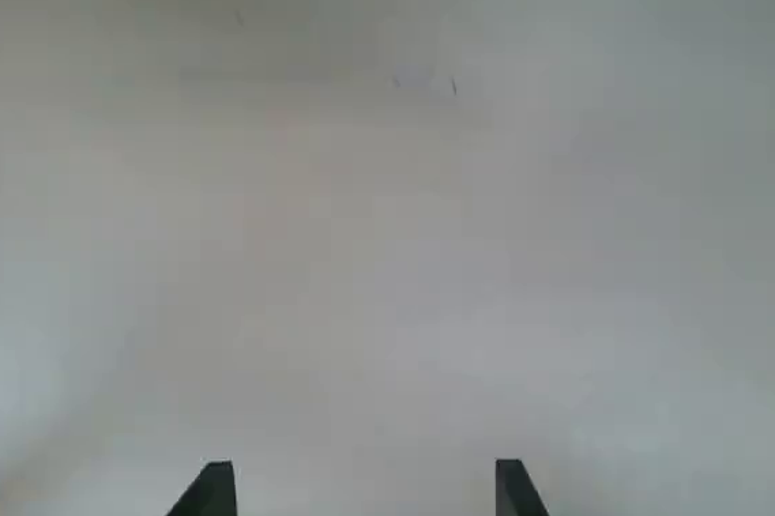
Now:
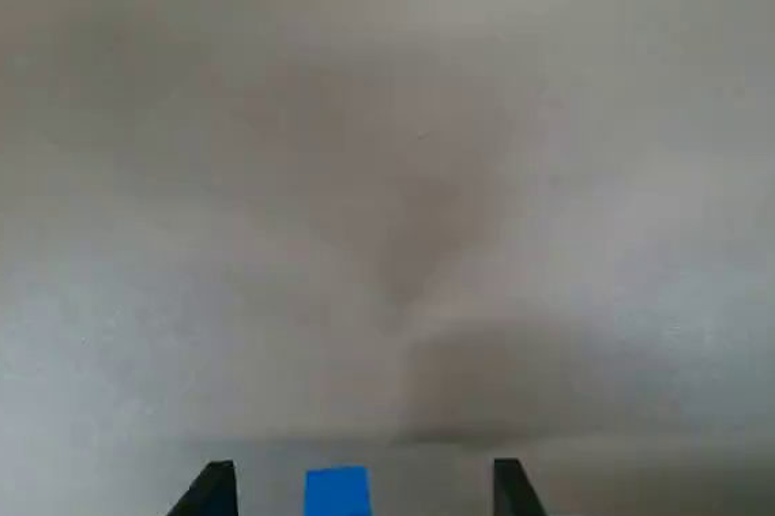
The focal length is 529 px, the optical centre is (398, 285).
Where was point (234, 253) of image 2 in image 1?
[400, 491]
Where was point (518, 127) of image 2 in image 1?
[587, 449]
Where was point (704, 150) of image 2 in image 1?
[689, 477]
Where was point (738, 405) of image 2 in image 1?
out of view
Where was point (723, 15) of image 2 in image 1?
[704, 414]
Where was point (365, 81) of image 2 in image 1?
[505, 411]
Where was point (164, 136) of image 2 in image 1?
[376, 419]
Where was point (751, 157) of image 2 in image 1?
[714, 485]
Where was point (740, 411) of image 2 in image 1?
out of view
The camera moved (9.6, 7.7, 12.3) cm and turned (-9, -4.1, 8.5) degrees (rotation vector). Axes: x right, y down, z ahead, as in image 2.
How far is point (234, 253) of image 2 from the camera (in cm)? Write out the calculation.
Match in image 1: (400, 491)
Lens distortion: small
With the camera's turn undone = (400, 491) rotated by (9, 4.1, -8.5) degrees = (460, 396)
Shift in x = 460 - 234 = 226 px
Pixels from centre = 460 - 398 = 62 px
Depth = (focal length * move right - pixels from centre * move ahead) / shift = (529 * 9.6 - 62 * 12.3) / 226 = (5078.4 - 762.6) / 226 = 4315.8 / 226 = 19.1 cm
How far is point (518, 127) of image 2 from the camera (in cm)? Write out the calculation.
Match in image 1: (587, 449)
Lens distortion: small
With the camera's turn undone = (587, 449) rotated by (9, 4.1, -8.5) degrees = (640, 333)
Shift in y = 333 - 127 = 206 px
Pixels from centre = 333 - 285 = 48 px
Depth = (focal length * move down - pixels from centre * move ahead) / shift = (529 * 7.7 - 48 * 12.3) / 206 = (4073.3 - 590.4) / 206 = 3482.9 / 206 = 16.9 cm
